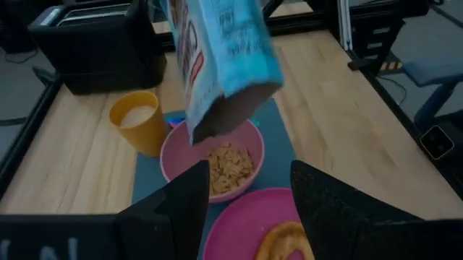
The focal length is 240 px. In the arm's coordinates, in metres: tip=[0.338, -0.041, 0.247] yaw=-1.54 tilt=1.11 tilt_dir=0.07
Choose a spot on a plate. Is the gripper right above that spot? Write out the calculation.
Plate: at (264, 208)
Where the gripper would land: below the image
Offset right in the image ≈ 0.014 m
Offset up in the image ≈ 0.095 m
Image right, in the arm's axes = (cos(yaw), sin(yaw)) = (cos(-1.54), sin(-1.54)) = (0.031, -1.000)
Image up, in the arm's axes = (-sin(yaw), cos(yaw)) = (1.000, 0.031)
Move = offset right * image right + offset up * image up = 0.014 * (0.031, -1.000) + 0.095 * (1.000, 0.031) = (0.095, -0.011) m
Goal = tip + move = (0.338, -0.041) + (0.095, -0.011) = (0.433, -0.052) m
Distance to move = sqrt(0.095^2 + (-0.011)^2) = 0.096 m
Lined up (within 0.02 m)? 0.096 >= 0.02, so no
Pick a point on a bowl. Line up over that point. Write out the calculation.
Bowl: at (181, 154)
Where the gripper would land: below the image
Offset right in the image ≈ -0.116 m
Offset up in the image ≈ 0.179 m
Image right, in the arm's axes = (cos(yaw), sin(yaw)) = (cos(-1.54), sin(-1.54)) = (0.031, -1.000)
Image up, in the arm's axes = (-sin(yaw), cos(yaw)) = (1.000, 0.031)
Move = offset right * image right + offset up * image up = -0.116 * (0.031, -1.000) + 0.179 * (1.000, 0.031) = (0.175, 0.122) m
Goal = tip + move = (0.338, -0.041) + (0.175, 0.122) = (0.513, 0.081) m
Distance to move = sqrt(0.175^2 + 0.122^2) = 0.213 m
Lined up before moving (within 0.02 m)? 0.213 >= 0.02, so no
